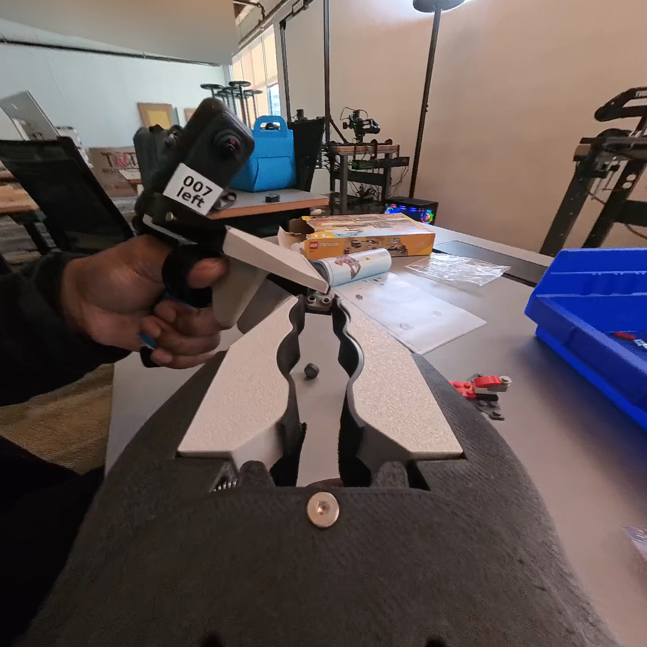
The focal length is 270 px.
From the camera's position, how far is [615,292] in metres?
0.31

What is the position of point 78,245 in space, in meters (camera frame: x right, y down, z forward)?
(-1.245, -0.396, 1.379)

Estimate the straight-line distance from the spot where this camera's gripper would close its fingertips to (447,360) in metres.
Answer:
0.20

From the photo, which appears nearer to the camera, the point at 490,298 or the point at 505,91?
the point at 490,298

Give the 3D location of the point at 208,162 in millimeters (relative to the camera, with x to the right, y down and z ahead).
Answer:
(-90, -125, 211)

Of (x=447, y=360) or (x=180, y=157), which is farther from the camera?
(x=447, y=360)

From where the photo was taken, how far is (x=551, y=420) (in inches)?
9.03

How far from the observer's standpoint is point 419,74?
8.861ft

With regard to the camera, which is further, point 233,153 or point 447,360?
point 447,360

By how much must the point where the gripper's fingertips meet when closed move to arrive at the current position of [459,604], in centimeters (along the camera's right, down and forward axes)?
(2.2, 5.7, -11.2)

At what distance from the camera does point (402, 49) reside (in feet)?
9.04

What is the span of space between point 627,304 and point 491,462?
15.73 inches

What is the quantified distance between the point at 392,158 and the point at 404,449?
3.20 m

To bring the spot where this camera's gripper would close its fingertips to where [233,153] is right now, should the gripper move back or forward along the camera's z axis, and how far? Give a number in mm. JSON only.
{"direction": "forward", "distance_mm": 61}

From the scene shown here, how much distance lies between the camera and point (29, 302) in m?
0.20

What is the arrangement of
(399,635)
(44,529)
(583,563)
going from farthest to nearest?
1. (44,529)
2. (583,563)
3. (399,635)

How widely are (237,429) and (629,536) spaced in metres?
0.25

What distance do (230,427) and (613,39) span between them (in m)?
2.97

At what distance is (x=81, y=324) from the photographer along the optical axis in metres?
0.21

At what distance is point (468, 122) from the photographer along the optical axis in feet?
8.10

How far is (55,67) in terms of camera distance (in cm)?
453.8

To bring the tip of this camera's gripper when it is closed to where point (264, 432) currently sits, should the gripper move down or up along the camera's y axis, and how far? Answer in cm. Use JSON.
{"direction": "down", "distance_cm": 4.2}

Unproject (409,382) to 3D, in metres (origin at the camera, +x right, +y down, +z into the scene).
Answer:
(0.027, 0.018, 0.084)

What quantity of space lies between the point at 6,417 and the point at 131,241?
163.6 centimetres

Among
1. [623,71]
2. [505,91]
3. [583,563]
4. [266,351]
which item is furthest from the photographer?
[505,91]

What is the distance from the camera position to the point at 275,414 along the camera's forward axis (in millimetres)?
72

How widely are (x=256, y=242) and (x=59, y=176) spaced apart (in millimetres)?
1496
